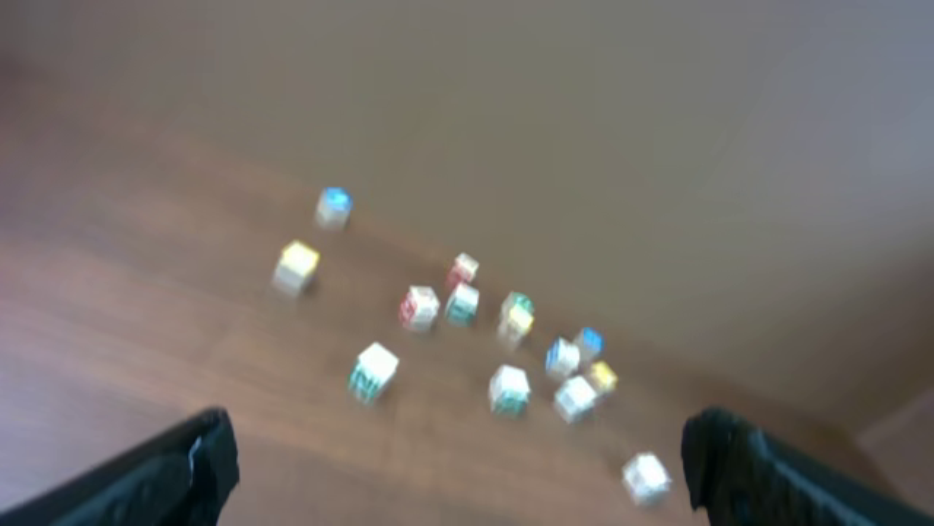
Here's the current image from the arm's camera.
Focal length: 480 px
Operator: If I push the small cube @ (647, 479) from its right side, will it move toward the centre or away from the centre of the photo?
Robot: toward the centre
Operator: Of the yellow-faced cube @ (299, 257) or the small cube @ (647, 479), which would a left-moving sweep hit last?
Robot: the yellow-faced cube
